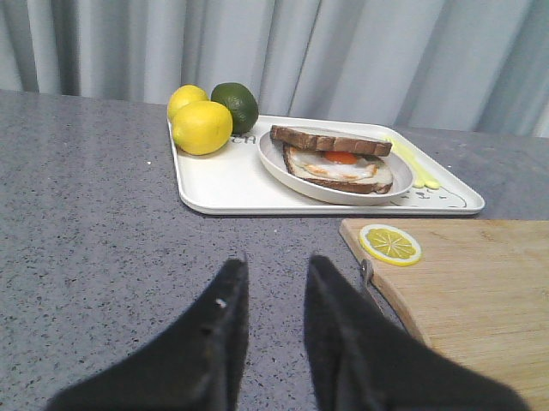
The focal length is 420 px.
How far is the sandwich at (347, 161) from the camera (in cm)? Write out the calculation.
Physical size ≈ 13.9 cm
Edges: (283, 151), (389, 169)
Apparent size = √((389 − 283)² + (169 − 151)²) = 108 px
Distance from the camera = focal length × physical size ÷ apparent size = 420 × 13.9 ÷ 108 = 54.1 cm
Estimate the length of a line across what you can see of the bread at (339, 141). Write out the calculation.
Physical size ≈ 15.5 cm
Edges: (270, 134), (391, 147)
Apparent size = √((391 − 270)² + (147 − 134)²) = 122 px
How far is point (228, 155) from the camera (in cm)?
54.1
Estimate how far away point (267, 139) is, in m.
0.559
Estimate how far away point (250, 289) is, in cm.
33.7
